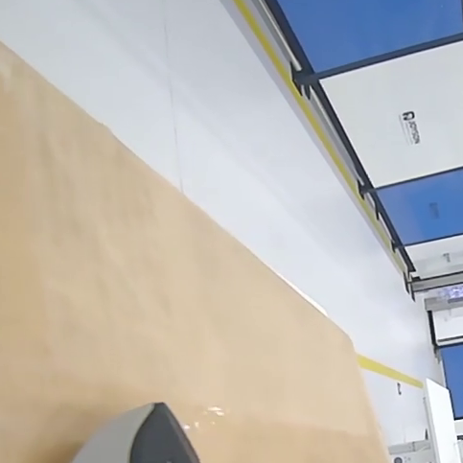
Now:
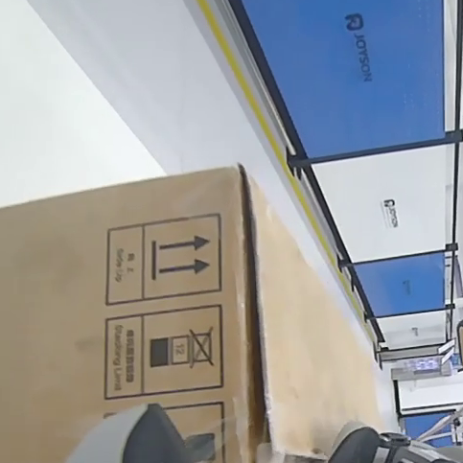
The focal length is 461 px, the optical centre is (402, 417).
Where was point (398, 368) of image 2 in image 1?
[431, 298]
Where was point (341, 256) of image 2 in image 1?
[362, 181]
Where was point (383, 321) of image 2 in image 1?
[412, 249]
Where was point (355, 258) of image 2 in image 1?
[376, 182]
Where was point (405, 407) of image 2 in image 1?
[441, 338]
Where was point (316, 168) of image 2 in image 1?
[326, 83]
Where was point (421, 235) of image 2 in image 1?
[446, 149]
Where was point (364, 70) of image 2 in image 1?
out of view
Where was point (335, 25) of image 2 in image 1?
out of view
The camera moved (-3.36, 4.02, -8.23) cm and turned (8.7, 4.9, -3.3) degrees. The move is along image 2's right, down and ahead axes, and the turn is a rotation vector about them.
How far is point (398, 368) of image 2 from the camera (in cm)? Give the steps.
Match in image 1: (431, 298)
Lens distortion: small
Without the rotation = (431, 298) rotated by (-8.7, -4.9, 3.3) degrees = (396, 371)
Disparity in y = 371 - 368 = 3 px, too small to triangulate
Depth: about 613.8 cm
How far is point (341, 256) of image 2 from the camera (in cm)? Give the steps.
Match in image 1: (362, 181)
Lens distortion: small
Without the rotation = (362, 181) rotated by (-8.7, -4.9, 3.3) degrees = (337, 259)
Disparity in x = 337 - 341 = -4 px, too small to triangulate
Depth: about 393.6 cm
